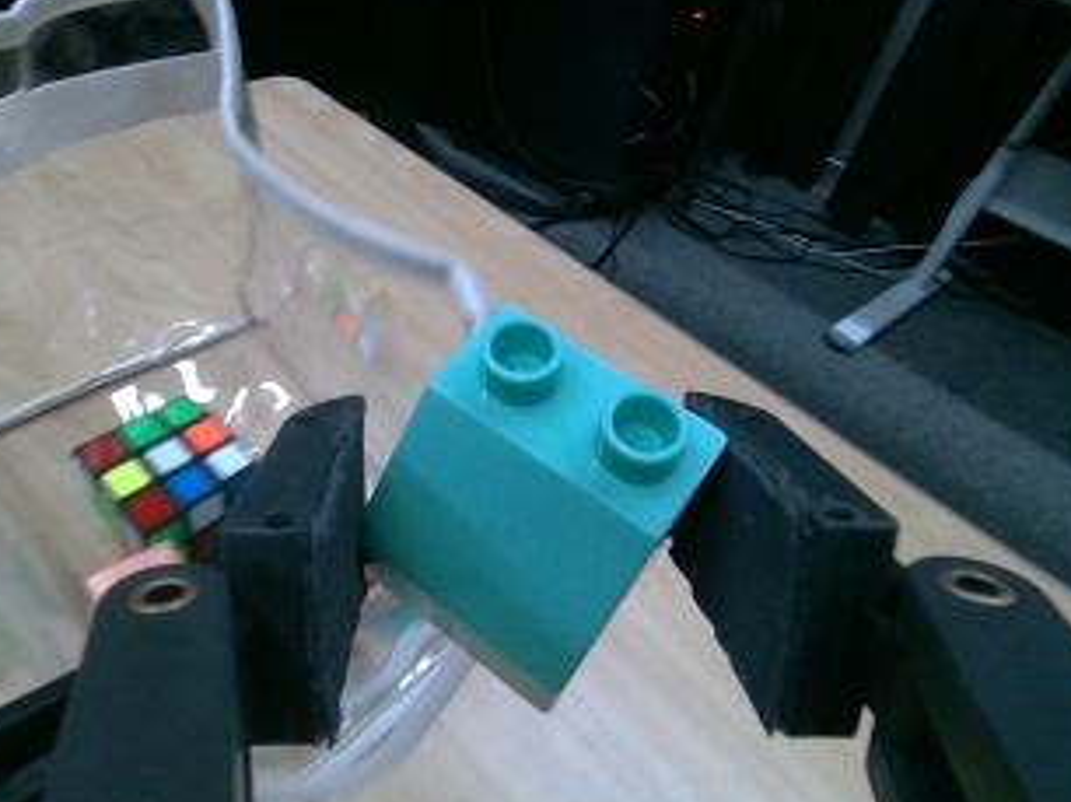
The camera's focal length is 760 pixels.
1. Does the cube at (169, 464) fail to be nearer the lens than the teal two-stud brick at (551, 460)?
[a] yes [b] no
a
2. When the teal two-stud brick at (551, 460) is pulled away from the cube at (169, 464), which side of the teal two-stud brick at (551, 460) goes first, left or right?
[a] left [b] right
b
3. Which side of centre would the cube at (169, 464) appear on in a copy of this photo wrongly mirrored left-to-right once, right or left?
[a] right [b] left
a
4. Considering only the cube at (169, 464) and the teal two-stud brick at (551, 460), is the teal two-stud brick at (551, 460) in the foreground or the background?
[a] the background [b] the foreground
b
